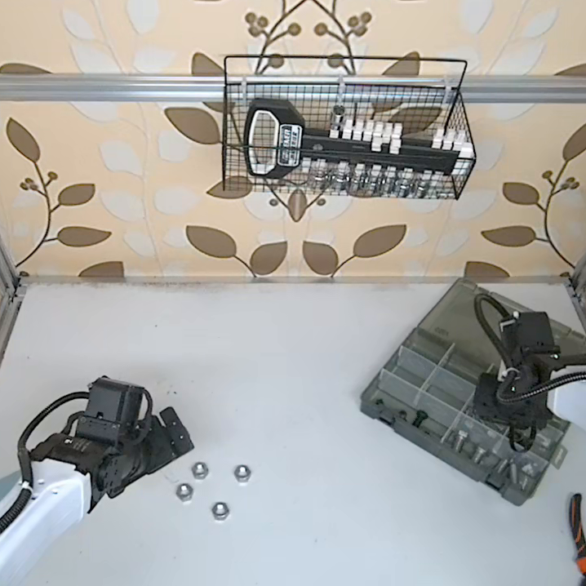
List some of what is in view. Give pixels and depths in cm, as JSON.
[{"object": "socket set on black rail", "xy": [348, 157], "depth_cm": 86.4}]
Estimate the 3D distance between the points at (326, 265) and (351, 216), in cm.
13.4
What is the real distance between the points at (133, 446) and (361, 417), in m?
0.443
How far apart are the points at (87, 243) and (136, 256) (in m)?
0.099
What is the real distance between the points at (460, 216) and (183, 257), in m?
0.547
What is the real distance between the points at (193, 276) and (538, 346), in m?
0.714
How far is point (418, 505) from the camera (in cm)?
91.6
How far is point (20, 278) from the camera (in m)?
1.268
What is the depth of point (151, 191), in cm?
110.5
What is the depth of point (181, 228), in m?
1.171
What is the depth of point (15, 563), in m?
0.494
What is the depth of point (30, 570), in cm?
51.9
